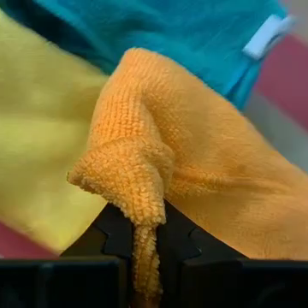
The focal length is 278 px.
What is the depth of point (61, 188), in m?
0.15
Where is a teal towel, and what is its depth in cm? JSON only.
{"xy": [183, 34], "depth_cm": 16.0}
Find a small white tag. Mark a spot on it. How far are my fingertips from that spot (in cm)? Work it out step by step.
Where the fingertips would meet: at (141, 205), depth ≈ 11.0 cm
Small white tag: at (265, 36), depth ≈ 15.5 cm
Ahead = object depth − fingertip depth = 15.5 − 11.0 = 4.5 cm
Right of the fingertips ≈ 7.4 cm
Down from the fingertips ≈ -8.7 cm
Total distance = √(ahead² + right² + down²) = √(4.5² + 7.4² + (-8.7)²) = 12.3 cm
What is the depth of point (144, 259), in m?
0.07
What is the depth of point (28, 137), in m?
0.15
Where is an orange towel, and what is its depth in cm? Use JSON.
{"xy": [216, 188], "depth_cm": 12.8}
